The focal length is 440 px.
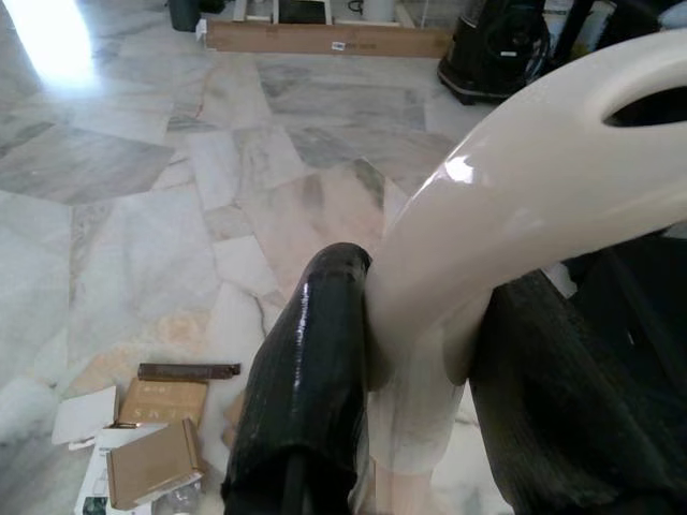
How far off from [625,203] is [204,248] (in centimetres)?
99.3

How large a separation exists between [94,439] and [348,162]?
0.88m

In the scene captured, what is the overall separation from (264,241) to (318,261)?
3.131 ft

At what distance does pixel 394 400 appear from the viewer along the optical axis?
86 millimetres

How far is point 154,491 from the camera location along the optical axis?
1.979 feet

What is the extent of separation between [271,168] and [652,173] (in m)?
1.18

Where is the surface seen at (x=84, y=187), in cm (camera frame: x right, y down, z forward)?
(-66.3, -16.8, 110.8)

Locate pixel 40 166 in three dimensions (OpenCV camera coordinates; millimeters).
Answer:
(-804, -229, 1150)

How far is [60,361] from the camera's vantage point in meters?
0.81

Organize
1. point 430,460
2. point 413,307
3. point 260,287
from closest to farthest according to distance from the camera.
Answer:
1. point 413,307
2. point 430,460
3. point 260,287

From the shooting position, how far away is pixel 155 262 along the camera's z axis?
0.97 meters

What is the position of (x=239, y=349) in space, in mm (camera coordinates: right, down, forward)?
(-200, 187, 843)

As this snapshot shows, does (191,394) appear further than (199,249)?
No

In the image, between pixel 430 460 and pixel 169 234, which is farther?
pixel 169 234

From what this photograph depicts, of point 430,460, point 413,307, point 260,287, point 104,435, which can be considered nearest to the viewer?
point 413,307

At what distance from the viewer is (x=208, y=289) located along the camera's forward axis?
36.56 inches

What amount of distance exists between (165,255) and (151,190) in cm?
23.4

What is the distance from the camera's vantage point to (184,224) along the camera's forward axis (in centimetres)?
104.3

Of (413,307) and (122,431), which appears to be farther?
(122,431)

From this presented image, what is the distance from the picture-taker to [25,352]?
2.681 ft

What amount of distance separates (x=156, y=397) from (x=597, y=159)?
2.680ft

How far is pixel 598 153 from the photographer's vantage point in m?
0.08

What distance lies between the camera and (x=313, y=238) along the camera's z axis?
3.412ft
